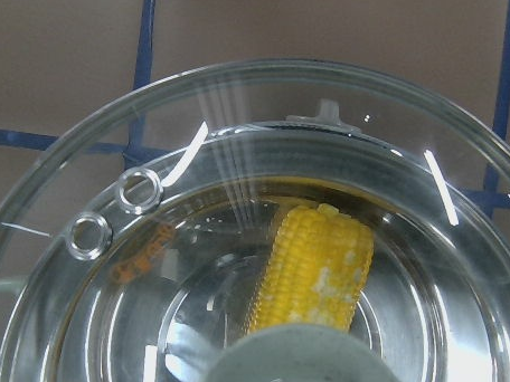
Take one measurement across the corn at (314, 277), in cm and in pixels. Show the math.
Actual span ≈ 5.0 cm
Edges: (267, 261), (360, 293)
Span in the image = √((360 − 267)² + (293 − 261)²) = 98 px
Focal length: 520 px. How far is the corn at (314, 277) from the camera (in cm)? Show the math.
Depth = focal length × actual span / span in the image = 520 × 5.0 / 98 = 26.5 cm
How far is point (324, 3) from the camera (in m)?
0.337
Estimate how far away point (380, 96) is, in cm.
19.1
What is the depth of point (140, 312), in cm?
24.8
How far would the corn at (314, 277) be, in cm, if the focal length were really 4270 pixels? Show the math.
Depth = focal length × actual span / span in the image = 4270 × 5.0 / 98 = 217.9 cm
